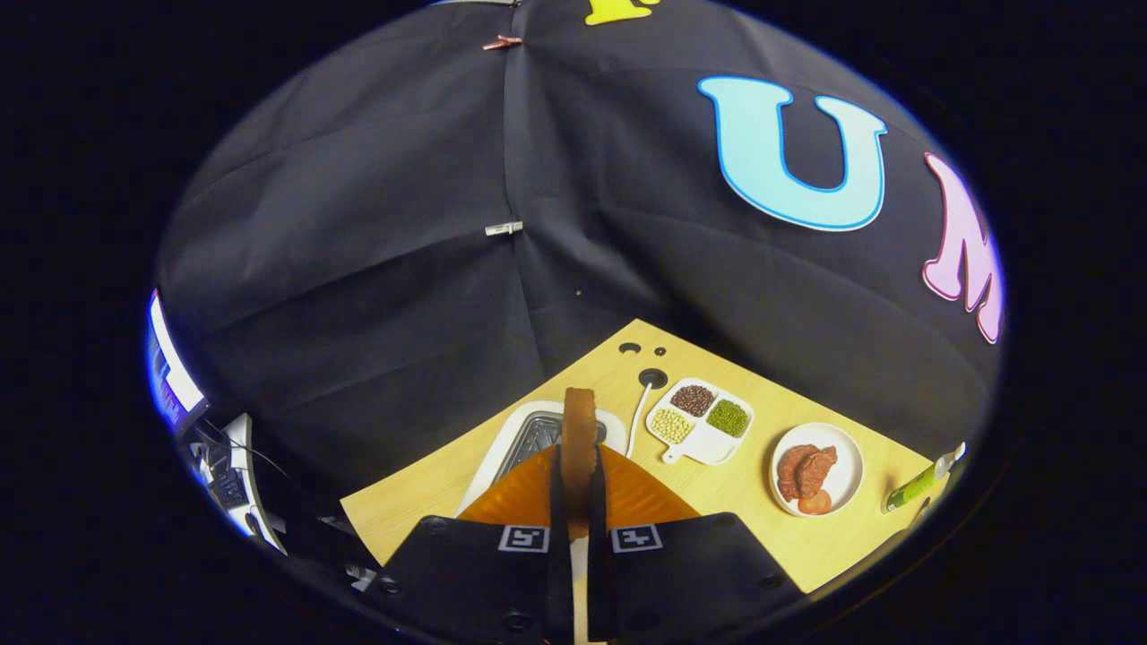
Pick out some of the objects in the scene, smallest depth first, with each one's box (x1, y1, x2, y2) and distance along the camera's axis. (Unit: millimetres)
- brown cooked meat: [778, 444, 819, 502], 291 mm
- white divided plate: [645, 378, 755, 465], 381 mm

